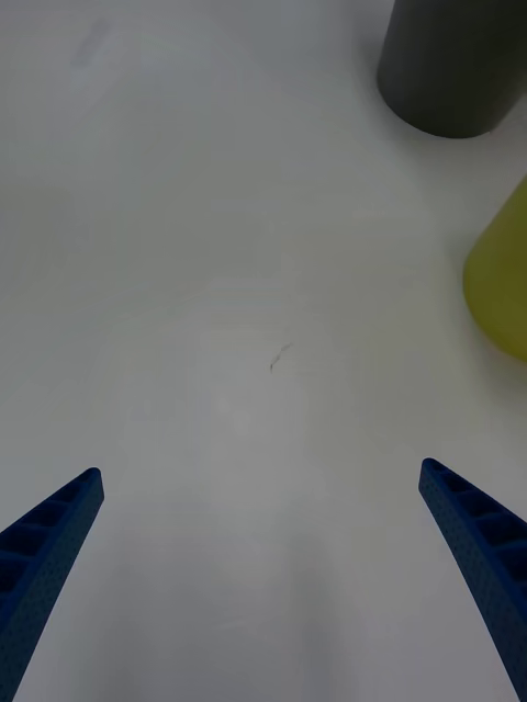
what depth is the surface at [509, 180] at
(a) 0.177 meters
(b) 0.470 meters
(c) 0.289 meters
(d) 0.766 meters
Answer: (b)
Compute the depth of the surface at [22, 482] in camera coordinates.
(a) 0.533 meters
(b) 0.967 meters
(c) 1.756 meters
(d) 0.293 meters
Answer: (d)
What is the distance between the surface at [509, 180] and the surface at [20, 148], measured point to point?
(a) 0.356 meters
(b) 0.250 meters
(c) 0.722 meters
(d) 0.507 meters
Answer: (d)
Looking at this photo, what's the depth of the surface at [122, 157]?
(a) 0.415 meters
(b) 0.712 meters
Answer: (a)
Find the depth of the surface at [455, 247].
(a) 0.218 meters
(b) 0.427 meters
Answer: (b)
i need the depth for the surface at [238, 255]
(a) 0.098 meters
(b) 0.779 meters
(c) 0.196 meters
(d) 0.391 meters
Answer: (d)
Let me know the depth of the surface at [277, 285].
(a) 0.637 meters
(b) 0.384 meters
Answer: (b)
